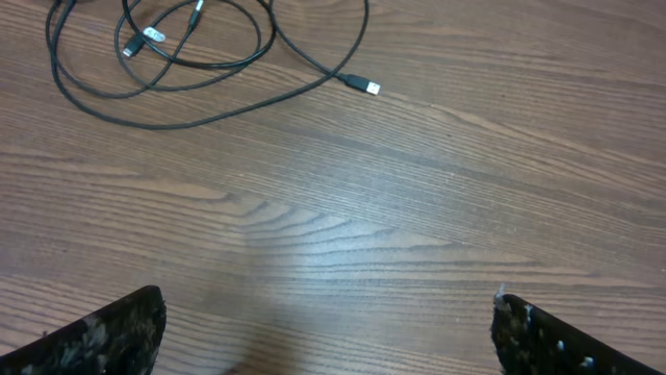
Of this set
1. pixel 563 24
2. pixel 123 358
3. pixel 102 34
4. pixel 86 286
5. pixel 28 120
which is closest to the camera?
pixel 123 358

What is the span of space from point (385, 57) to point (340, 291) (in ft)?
0.93

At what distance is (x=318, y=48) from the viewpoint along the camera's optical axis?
0.41 metres

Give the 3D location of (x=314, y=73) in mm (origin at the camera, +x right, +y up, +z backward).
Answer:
(-23, 137, -404)

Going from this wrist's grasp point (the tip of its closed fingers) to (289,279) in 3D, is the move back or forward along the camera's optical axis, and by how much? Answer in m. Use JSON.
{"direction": "forward", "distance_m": 0.252}

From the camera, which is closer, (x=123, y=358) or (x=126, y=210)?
(x=123, y=358)

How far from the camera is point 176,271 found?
1.097 ft

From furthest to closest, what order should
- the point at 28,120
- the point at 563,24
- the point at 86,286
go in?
the point at 563,24
the point at 28,120
the point at 86,286

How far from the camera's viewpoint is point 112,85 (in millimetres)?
367

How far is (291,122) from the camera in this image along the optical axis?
15.19 inches

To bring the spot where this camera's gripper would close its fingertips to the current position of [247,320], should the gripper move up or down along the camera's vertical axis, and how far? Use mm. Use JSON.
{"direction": "down", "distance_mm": 97}

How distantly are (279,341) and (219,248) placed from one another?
0.11m

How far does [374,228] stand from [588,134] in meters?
0.32

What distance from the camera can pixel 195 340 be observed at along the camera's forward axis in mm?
323

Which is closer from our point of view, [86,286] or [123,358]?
[123,358]

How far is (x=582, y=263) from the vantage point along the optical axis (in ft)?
1.30

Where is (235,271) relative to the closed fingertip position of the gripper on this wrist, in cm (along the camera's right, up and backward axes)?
(-9.8, -5.0, -24.7)

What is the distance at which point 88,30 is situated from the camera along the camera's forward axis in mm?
378

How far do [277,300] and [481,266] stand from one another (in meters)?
0.23

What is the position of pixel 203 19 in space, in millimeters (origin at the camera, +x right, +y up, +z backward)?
(-156, 201, -400)

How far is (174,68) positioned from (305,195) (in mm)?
208

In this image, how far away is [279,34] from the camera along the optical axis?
409mm

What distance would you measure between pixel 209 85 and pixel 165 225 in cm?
16.2

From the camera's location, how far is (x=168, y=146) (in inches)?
14.20

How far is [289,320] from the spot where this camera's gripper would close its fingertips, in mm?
266

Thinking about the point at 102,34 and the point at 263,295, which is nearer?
the point at 263,295

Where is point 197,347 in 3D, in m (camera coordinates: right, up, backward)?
(-0.131, -0.152, -0.322)
